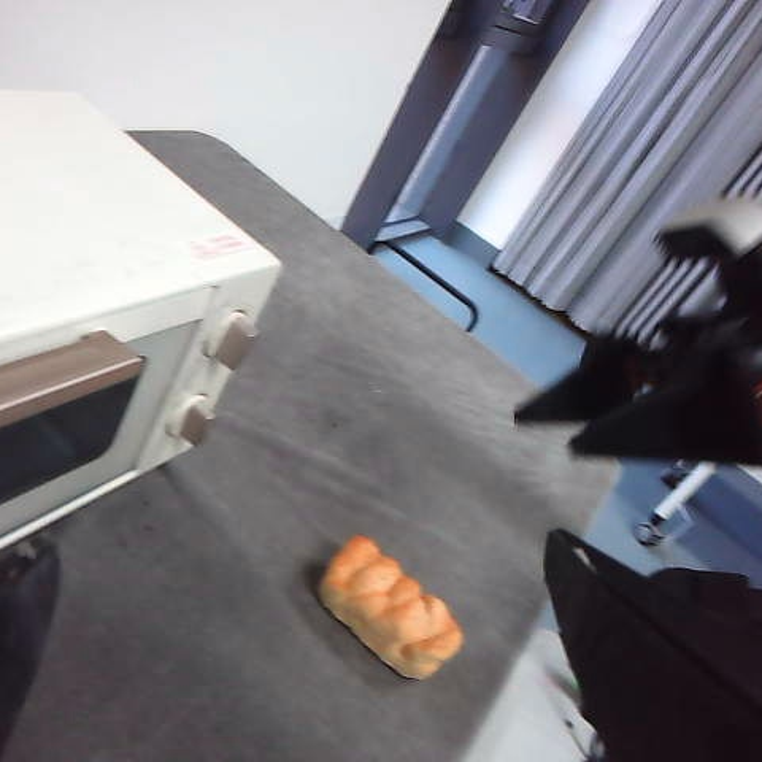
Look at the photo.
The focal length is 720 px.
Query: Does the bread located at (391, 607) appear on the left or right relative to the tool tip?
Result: right
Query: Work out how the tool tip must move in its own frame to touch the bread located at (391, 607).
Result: right: 2.4 in, down: 10.1 in and forward: 12.4 in
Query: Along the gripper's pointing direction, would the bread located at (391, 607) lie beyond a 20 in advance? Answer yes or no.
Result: no
